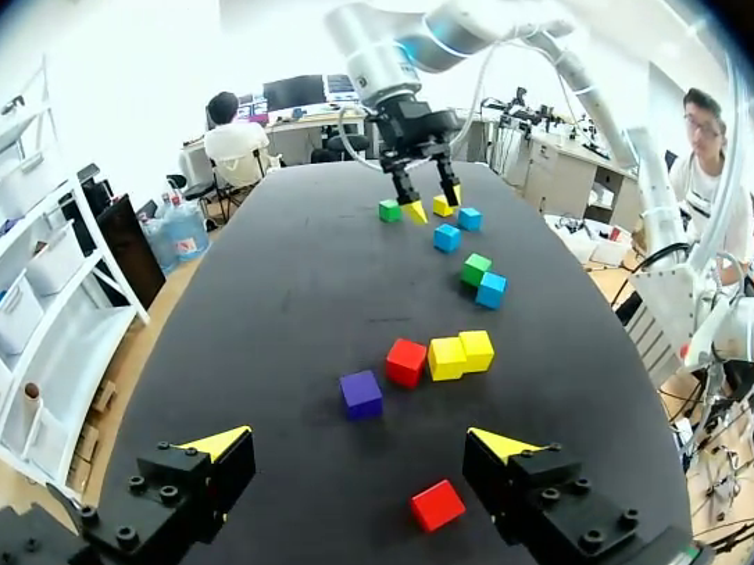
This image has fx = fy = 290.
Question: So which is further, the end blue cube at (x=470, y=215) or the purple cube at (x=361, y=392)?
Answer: The end blue cube

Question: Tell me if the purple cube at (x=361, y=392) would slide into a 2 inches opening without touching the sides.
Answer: Yes

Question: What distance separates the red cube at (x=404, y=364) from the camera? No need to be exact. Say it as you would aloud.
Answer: Ten inches

